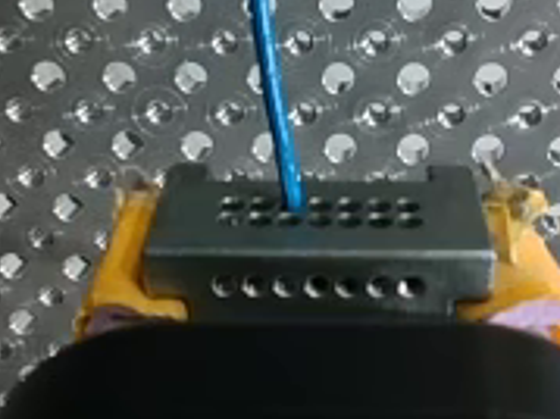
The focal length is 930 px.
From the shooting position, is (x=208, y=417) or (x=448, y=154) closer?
(x=208, y=417)

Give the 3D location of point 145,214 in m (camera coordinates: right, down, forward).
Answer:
(-0.019, 0.001, 0.131)

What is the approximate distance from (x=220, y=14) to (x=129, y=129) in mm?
44

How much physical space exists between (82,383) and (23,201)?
204 millimetres

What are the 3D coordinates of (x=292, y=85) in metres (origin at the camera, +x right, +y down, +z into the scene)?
(0.003, -0.033, 0.252)

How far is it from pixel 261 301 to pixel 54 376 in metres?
0.037

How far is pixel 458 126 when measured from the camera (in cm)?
25.0

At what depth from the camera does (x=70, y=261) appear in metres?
0.287

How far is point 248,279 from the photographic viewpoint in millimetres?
120

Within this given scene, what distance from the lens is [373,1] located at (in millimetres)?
239

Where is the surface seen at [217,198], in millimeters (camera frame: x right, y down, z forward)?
(-8, -1, 126)

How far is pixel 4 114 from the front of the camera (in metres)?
0.268

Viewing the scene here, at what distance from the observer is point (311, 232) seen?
0.119 m

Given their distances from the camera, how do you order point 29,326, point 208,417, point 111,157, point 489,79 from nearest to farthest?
point 208,417 → point 489,79 → point 111,157 → point 29,326

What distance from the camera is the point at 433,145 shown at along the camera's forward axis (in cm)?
25.4

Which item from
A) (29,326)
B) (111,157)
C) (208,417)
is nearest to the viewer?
(208,417)

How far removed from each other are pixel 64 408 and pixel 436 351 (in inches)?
1.32

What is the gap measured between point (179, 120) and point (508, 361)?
18.6 centimetres

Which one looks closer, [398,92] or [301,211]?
[301,211]

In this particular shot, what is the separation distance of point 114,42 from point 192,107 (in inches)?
1.08

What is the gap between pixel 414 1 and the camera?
0.778 ft

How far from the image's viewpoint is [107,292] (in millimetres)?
118
